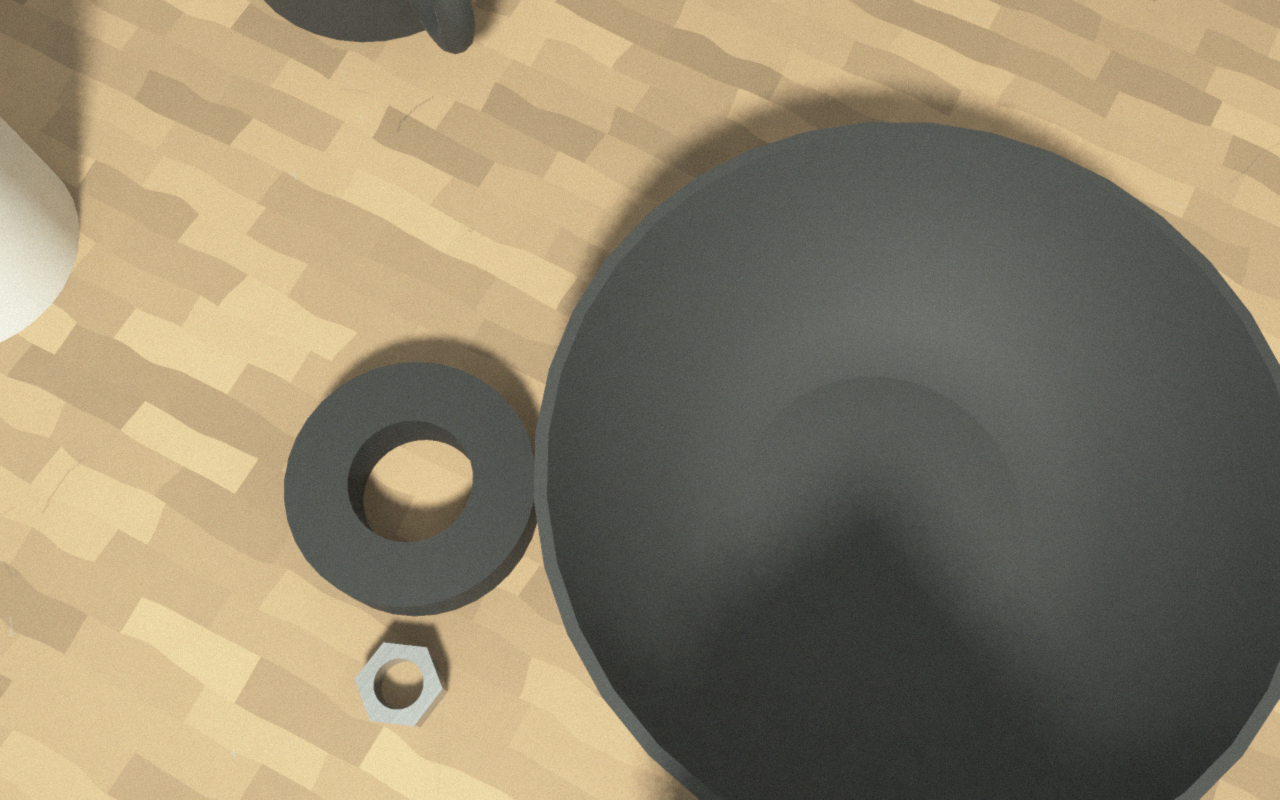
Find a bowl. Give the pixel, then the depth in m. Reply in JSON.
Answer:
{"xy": [917, 481], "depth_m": 0.314}

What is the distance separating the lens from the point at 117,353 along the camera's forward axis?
12.88 inches

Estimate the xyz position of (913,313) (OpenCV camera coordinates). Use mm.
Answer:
(76, -24, 322)

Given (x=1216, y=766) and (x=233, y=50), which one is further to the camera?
(x=233, y=50)

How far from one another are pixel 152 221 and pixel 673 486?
0.565ft

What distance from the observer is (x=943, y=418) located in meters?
0.320

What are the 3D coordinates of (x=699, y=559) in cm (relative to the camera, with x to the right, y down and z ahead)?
(1.6, 4.2, 30.4)

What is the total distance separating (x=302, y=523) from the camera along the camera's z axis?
0.294 metres

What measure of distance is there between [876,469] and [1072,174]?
0.090 metres

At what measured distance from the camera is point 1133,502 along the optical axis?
0.984 ft

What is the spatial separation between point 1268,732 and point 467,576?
0.209 meters

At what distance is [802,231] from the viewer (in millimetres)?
309

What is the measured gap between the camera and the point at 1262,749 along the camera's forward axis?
0.298 meters

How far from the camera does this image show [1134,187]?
0.346m

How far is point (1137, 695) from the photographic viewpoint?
0.275 m

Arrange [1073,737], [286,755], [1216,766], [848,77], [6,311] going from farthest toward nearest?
1. [848,77]
2. [6,311]
3. [286,755]
4. [1073,737]
5. [1216,766]

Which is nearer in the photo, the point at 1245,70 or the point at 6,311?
the point at 6,311
